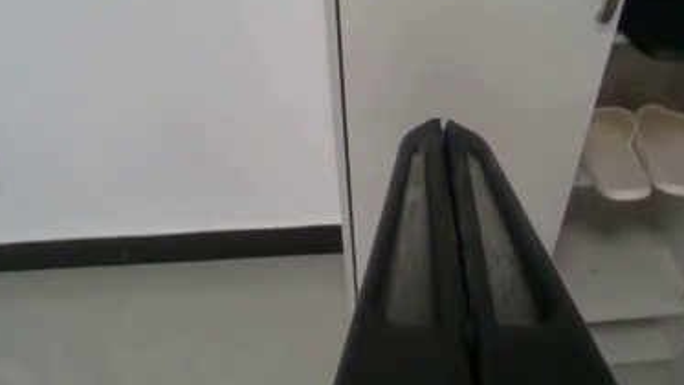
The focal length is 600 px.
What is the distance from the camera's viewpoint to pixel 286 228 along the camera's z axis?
46.19 inches

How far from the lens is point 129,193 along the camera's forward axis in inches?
43.64

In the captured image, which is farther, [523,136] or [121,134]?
[121,134]

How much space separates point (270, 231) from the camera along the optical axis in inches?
46.31

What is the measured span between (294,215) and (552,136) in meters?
0.618

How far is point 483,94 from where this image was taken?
0.593 meters

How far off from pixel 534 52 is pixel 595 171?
301 millimetres

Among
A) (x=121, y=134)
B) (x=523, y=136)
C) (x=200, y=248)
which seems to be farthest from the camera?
(x=200, y=248)

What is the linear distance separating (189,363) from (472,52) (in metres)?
0.784

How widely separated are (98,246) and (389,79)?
823 millimetres

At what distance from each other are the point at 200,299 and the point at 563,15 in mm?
871

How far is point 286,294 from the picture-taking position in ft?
3.816

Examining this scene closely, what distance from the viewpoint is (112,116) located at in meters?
0.991

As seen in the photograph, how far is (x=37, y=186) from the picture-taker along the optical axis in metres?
1.094

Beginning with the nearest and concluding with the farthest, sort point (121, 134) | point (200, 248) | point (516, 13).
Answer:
point (516, 13) → point (121, 134) → point (200, 248)

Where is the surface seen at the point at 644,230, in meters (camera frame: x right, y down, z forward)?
(0.541, 0.068, 1.028)

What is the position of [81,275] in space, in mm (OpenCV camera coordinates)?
(-504, 162, 1227)

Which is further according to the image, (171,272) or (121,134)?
(171,272)

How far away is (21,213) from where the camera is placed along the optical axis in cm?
113.9

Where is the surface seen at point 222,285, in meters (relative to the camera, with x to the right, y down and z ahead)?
(-0.225, 0.178, 1.188)

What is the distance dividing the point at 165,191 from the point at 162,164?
65mm

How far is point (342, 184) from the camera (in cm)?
65.6
